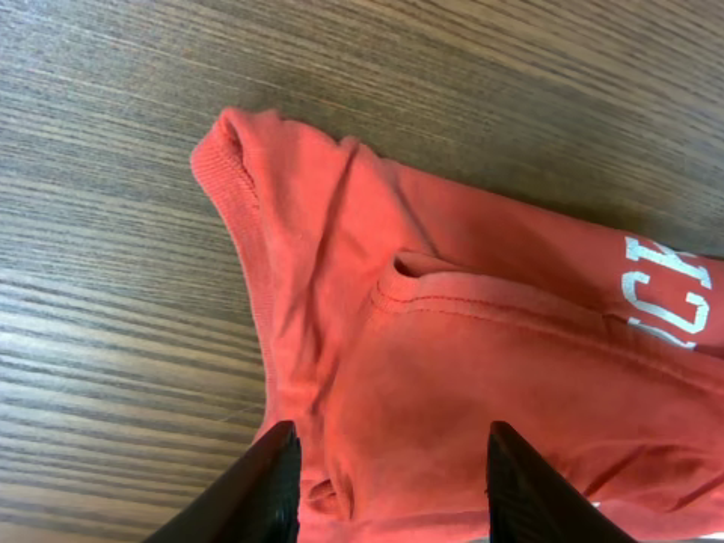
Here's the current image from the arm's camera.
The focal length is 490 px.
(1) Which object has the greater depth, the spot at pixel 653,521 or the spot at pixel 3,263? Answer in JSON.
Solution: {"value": "spot at pixel 653,521"}
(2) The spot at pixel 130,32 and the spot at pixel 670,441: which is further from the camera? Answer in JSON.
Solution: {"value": "spot at pixel 670,441"}
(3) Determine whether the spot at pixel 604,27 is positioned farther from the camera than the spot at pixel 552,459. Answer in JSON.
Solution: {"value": false}
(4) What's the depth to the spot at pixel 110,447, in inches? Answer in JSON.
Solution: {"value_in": 8.0}
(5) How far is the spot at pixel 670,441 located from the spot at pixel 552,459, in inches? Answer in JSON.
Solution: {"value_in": 2.2}
